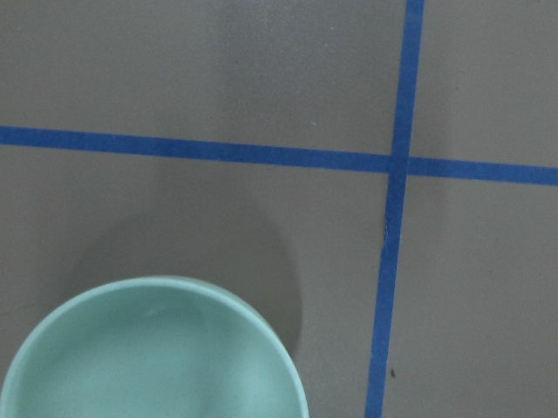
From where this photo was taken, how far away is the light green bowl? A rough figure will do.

~22 cm

